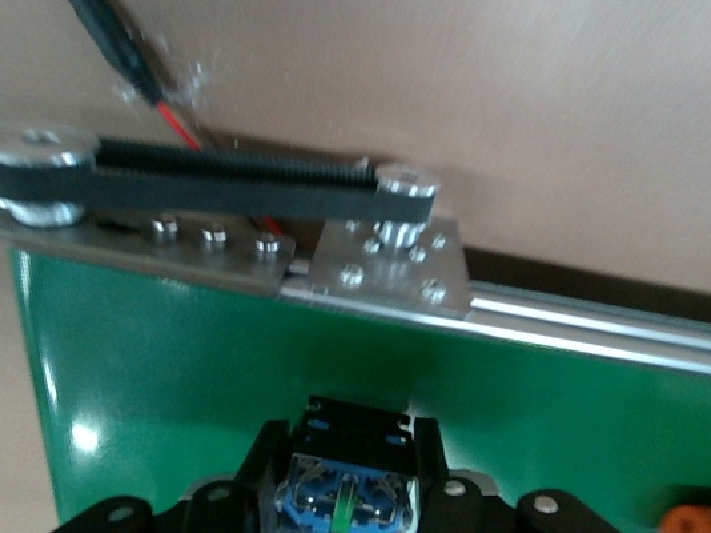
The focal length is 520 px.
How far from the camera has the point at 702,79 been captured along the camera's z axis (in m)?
0.170

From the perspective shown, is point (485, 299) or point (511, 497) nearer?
point (485, 299)

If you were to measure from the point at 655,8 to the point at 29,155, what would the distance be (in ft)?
0.628

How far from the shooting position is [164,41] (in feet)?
0.587

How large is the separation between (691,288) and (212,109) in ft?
0.680

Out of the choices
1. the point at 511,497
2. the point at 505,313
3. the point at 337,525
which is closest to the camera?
the point at 337,525

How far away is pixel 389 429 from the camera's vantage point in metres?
0.154

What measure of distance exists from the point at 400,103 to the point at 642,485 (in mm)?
158

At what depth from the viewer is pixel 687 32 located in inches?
6.40

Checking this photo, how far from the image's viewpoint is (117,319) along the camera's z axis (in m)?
0.155

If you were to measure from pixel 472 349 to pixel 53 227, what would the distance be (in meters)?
0.122

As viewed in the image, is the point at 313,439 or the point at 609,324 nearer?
the point at 313,439

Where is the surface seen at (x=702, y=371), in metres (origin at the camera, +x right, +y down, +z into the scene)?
(0.104, 0.031, 0.149)

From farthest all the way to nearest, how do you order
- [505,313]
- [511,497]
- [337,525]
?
[511,497]
[505,313]
[337,525]

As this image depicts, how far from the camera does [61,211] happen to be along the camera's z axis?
142 mm

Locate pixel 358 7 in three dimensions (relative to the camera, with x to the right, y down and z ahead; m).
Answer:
(0.001, -0.086, 0.168)

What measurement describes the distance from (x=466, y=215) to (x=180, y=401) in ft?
0.406

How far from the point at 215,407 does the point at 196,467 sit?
3.2cm

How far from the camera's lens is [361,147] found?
0.631 ft

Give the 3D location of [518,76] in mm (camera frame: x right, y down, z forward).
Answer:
(57, -66, 175)

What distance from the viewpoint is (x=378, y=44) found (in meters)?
0.173

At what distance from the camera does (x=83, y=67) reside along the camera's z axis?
18.6 cm

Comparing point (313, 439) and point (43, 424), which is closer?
point (313, 439)
